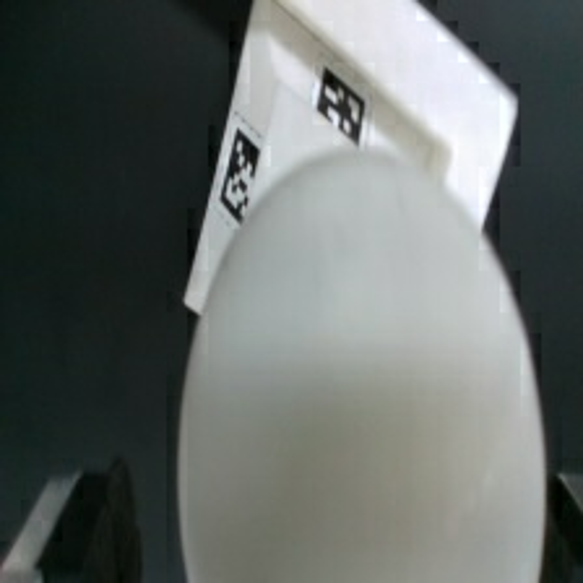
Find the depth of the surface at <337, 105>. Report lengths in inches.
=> 7.0 in, roughly.
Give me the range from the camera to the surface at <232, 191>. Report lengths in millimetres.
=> 180 mm or so.
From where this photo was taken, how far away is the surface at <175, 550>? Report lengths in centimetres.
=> Estimated at 22.2 cm.
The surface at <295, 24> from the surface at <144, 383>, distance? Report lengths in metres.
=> Estimated: 0.122 m.
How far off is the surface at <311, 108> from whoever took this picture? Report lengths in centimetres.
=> The camera is 13.0 cm from the surface at <311, 108>.
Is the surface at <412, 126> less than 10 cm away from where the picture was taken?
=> no
